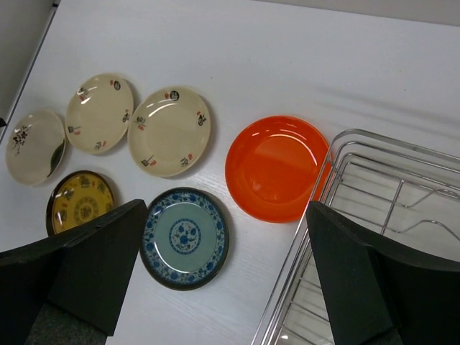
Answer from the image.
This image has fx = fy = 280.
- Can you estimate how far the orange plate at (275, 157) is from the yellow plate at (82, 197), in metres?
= 0.351
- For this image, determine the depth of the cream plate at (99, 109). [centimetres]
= 52.6
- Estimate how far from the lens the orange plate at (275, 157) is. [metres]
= 0.410
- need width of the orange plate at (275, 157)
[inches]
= 5.2
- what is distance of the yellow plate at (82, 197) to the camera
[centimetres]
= 50.1
